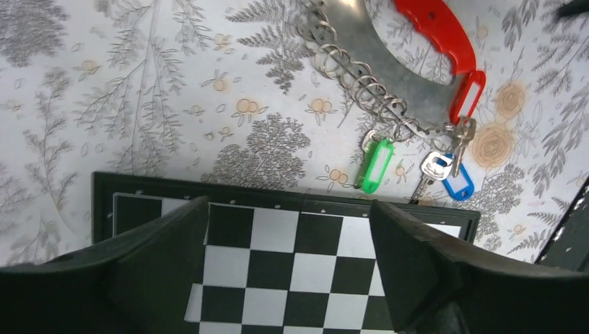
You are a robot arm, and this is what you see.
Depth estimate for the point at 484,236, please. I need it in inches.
approx. 11.3 inches
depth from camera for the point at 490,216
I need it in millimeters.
approx. 284 millimeters
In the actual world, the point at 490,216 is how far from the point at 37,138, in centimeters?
approx. 39.7 centimeters
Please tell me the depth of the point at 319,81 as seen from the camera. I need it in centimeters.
approx. 24.2 centimeters
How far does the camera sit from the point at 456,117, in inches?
approx. 9.9 inches
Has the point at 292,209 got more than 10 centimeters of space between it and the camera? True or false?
true
